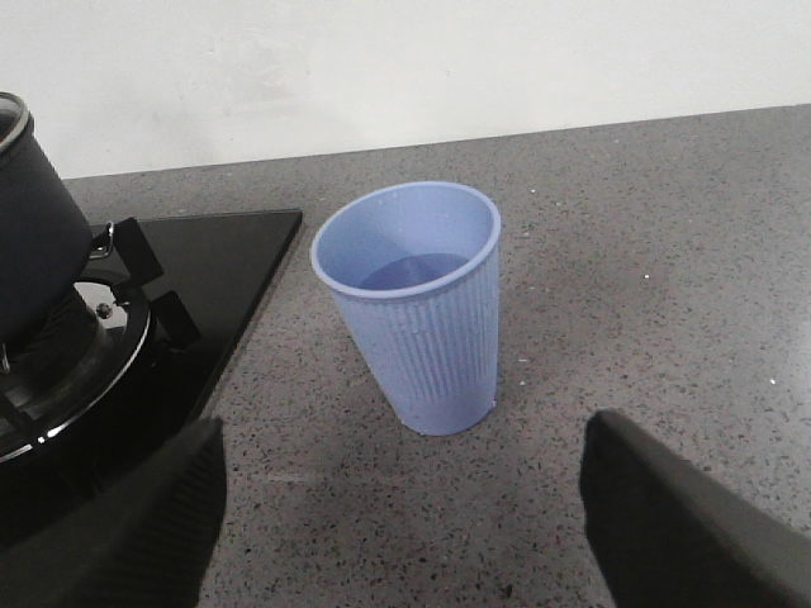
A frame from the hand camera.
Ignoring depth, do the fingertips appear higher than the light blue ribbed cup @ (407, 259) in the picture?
no

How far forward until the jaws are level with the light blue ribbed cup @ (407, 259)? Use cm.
about 20 centimeters

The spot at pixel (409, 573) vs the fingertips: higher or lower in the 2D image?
lower

